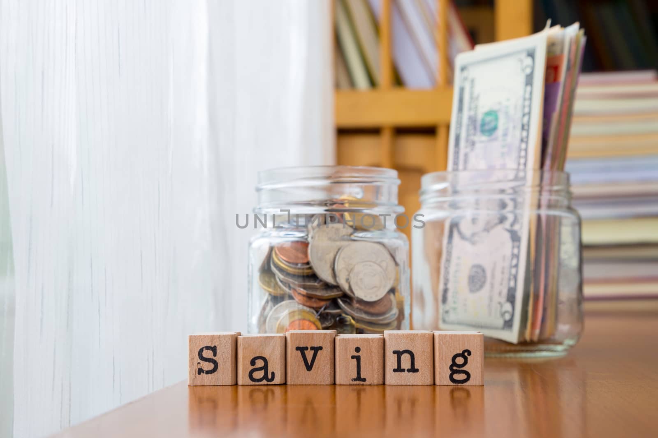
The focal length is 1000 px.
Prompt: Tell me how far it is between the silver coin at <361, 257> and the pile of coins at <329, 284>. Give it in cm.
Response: 1.9 centimetres

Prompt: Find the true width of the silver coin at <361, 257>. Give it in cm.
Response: 2.7 centimetres

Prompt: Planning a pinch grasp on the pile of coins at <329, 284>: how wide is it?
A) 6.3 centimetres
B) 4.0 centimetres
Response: A) 6.3 centimetres

